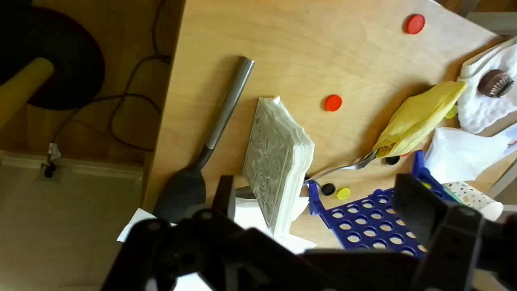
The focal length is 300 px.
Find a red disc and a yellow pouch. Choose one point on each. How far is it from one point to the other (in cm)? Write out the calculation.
Red disc: pixel (333, 102), depth ≈ 54.3 cm
Yellow pouch: pixel (420, 118), depth ≈ 56.8 cm
Offset across the image ≈ 17.4 cm
Depth offset = 56.8 - 54.3 = 2.5 cm
Straight-line distance = √(offset across the image² + depth offset²) = √(17.4² + 2.5²) = 17.6 cm
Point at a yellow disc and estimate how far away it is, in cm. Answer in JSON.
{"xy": [343, 192], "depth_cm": 67.6}
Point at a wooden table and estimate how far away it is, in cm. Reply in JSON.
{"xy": [299, 44], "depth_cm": 47.1}
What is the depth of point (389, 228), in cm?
58.0
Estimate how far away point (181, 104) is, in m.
0.47
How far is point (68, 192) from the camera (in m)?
1.12
